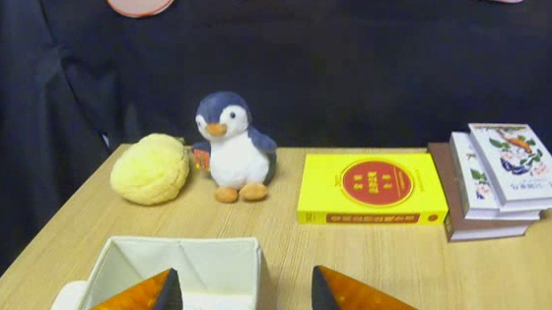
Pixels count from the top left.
distance between the penguin plush toy near [234, 148] and the light wooden table near [488, 278]: 52 centimeters
farther of the light wooden table near [488, 278] and the yellow fluffy ball near [150, 169]: the yellow fluffy ball
nearer the camera, the penguin plush toy near [234, 148] or the storage box near [232, 268]: the storage box
straight-line distance the yellow fluffy ball near [150, 169] to the yellow book near [373, 189]: 42 centimeters
